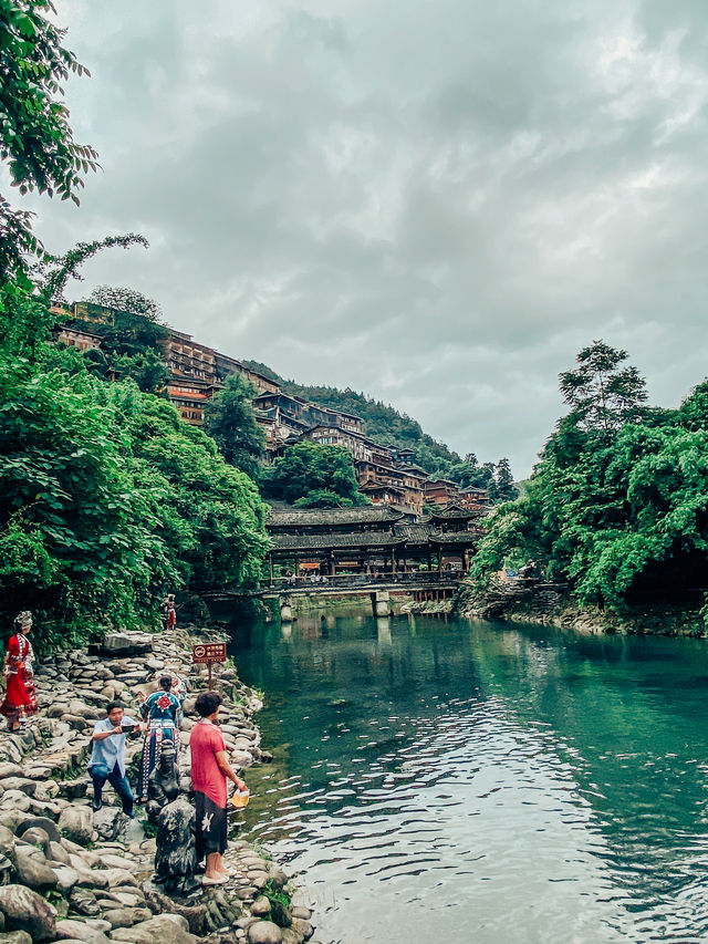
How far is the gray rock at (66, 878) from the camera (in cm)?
566.8
